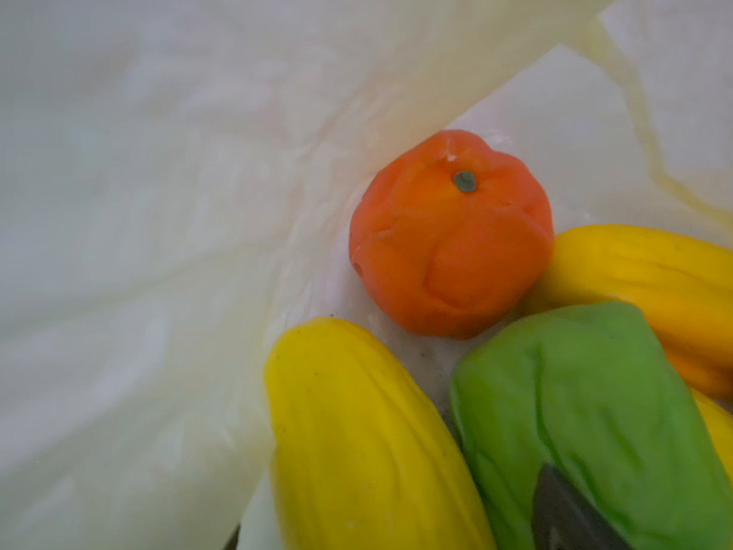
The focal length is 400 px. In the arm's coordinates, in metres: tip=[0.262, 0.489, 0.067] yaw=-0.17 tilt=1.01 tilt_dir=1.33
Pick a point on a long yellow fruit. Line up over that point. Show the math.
Long yellow fruit: pixel (382, 515)
Spot straight below the gripper: (380, 489)
Error right in the picture ≈ 0.001 m
Error up in the picture ≈ -0.005 m
Picture right, in the arm's axes = (cos(yaw), sin(yaw)) = (cos(-0.17), sin(-0.17)) = (0.986, -0.169)
Picture up, in the arm's axes = (-sin(yaw), cos(yaw)) = (0.169, 0.986)
Move = error right × picture right + error up × picture up = 0.001 × (0.986, -0.169) + (-0.005) × (0.169, 0.986) = (0.000, -0.005) m
Target = tip + move = (0.262, 0.489) + (0.000, -0.005) = (0.262, 0.484) m
Length of the move = √(0.000² + (-0.005)²) = 0.005 m
Already lined up (within 0.02 m)? 0.005 < 0.02, so yes
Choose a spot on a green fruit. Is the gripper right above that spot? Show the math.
Green fruit: pixel (569, 393)
Spot straight below the gripper: (380, 489)
Error right in the picture ≈ 0.048 m
Error up in the picture ≈ 0.019 m
Picture right, in the arm's axes = (cos(yaw), sin(yaw)) = (cos(-0.17), sin(-0.17)) = (0.986, -0.169)
Picture up, in the arm's axes = (-sin(yaw), cos(yaw)) = (0.169, 0.986)
Move = error right × picture right + error up × picture up = 0.048 × (0.986, -0.169) + 0.019 × (0.169, 0.986) = (0.051, 0.011) m
Target = tip + move = (0.262, 0.489) + (0.051, 0.011) = (0.313, 0.500) m
Length of the move = √(0.051² + 0.011²) = 0.052 m
Lined up (within 0.02 m)? 0.052 ≥ 0.02, so no
